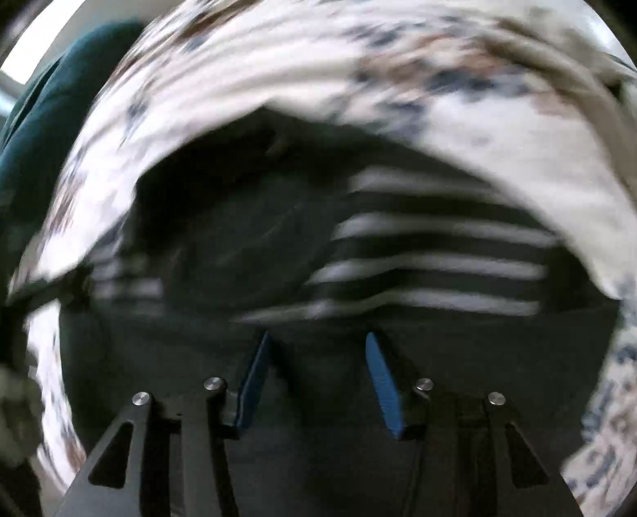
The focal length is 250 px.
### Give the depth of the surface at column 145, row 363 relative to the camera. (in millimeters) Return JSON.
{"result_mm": 122}

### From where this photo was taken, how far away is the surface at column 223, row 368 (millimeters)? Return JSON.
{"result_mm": 111}

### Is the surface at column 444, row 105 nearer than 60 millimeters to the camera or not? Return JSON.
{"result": false}

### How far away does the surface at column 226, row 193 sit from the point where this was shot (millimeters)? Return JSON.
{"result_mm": 135}

